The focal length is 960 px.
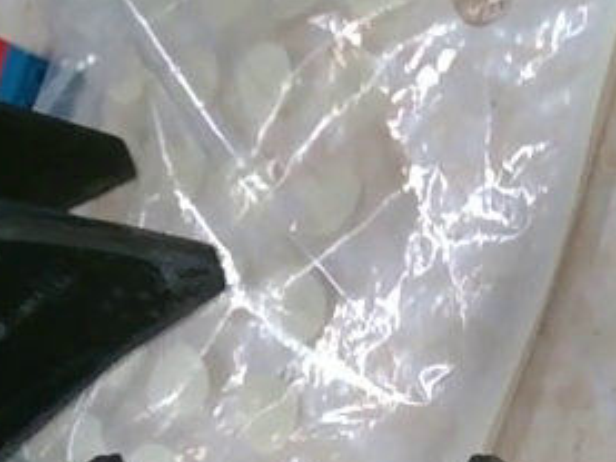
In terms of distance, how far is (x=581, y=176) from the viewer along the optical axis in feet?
0.969

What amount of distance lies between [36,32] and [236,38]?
0.151m

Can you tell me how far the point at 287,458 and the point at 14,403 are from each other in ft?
0.562

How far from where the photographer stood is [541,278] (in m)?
0.297

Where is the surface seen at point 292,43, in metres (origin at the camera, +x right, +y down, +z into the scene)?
(-0.006, -0.072, 0.387)

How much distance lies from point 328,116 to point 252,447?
0.128 m

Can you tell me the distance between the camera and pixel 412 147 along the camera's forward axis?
0.339 m

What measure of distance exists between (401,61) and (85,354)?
19.3 centimetres

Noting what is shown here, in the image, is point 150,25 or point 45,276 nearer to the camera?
point 45,276

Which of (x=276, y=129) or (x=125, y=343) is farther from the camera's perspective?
(x=276, y=129)

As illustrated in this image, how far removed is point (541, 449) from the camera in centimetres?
28.5

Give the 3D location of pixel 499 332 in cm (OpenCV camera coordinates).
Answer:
(6.1, 3.2, 30.3)

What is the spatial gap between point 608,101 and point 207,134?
174mm

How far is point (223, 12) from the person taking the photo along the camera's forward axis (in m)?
0.417

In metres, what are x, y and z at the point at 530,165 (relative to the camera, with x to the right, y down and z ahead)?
(0.070, -0.020, 0.308)

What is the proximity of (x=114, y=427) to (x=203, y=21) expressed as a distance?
0.588ft

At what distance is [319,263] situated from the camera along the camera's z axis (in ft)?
1.169

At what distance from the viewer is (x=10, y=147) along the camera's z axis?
23.4 cm

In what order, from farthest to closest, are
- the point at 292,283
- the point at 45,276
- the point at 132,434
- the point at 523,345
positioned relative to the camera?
the point at 132,434, the point at 292,283, the point at 523,345, the point at 45,276

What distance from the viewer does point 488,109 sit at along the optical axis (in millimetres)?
322

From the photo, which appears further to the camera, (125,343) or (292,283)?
(292,283)

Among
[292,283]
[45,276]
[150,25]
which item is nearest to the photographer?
[45,276]

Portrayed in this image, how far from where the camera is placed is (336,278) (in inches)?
13.72
